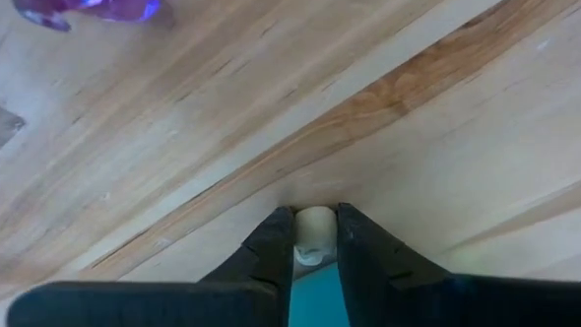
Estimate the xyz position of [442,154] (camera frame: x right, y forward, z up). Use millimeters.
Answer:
(47, 99, 3)

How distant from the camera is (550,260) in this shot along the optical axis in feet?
0.551

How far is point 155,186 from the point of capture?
0.296 feet

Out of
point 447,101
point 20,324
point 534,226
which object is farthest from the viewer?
point 534,226

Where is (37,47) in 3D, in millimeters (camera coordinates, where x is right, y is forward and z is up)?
(-49, 61, 23)

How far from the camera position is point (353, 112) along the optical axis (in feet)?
0.272

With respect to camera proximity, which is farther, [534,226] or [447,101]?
[534,226]

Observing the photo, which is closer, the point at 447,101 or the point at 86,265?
the point at 447,101

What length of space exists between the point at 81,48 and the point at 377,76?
64mm

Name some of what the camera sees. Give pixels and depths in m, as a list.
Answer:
- small pale trinket [311, 229]: 0.100 m

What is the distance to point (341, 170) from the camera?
97mm

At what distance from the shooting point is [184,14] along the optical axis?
0.061 meters

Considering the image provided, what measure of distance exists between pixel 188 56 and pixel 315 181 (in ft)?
0.170

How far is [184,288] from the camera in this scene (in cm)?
3.5

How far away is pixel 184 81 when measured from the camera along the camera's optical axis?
0.229 feet

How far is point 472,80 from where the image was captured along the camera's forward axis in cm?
8.1

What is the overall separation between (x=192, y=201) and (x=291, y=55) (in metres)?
0.054

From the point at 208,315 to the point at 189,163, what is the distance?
0.057m
